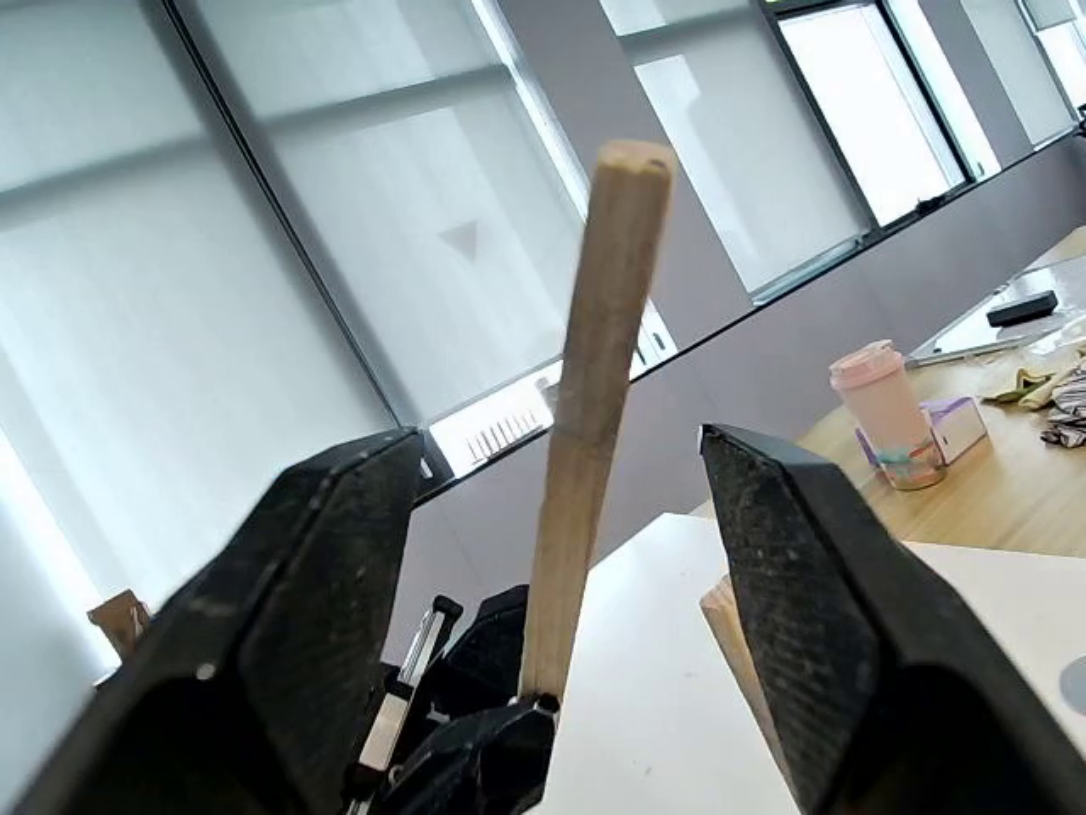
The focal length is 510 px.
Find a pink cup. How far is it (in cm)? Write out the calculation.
Location: (869, 381)
Opposite edges: (857, 350), (920, 487)
Size in pixels = √((920 − 857)² + (487 − 350)²) = 151 px
Real size ≈ 19.2 cm
Distance = focal length × real size ÷ size in pixels = 510 × 19.2 ÷ 151 = 64.8 cm
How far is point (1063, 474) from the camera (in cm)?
53.1
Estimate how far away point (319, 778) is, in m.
0.068
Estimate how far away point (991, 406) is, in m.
0.749
